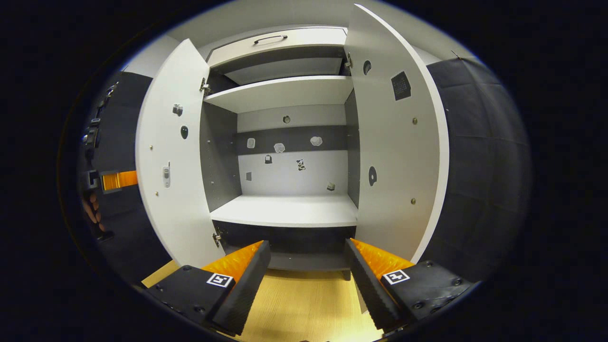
Comparing how far the point at 263,112 and the point at 197,173 are from the camera, the farther is the point at 263,112.
Of the point at 371,92 and the point at 415,255, nearest the camera position is the point at 415,255.
The point at 365,133 appears at a camera distance of 0.29 metres.
In camera coordinates, the point at 394,118 has a depth of 0.16 metres.
The point at 197,173 lies at a distance from the point at 415,255 of about 0.53 metres.
distance from the point at 208,135 to the point at 371,92 is roughly 0.50 metres
The estimated depth of the point at 208,135 from the camera is 0.43 metres.
The actual distance between the point at 365,133 and the point at 263,112 is close to 0.49 metres.
